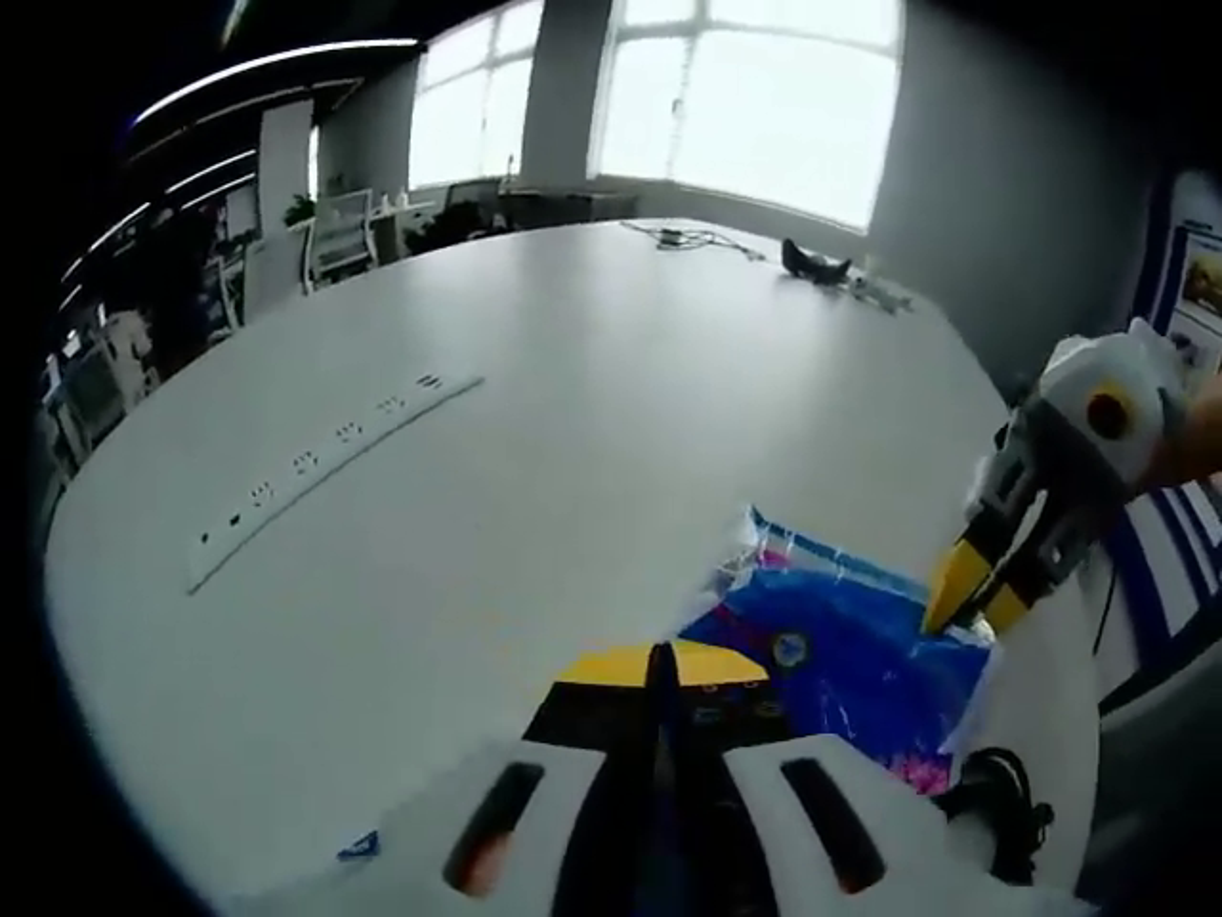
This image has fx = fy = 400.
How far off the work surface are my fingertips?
44 millimetres
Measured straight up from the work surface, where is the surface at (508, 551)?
0 millimetres
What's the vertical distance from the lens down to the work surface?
164 millimetres
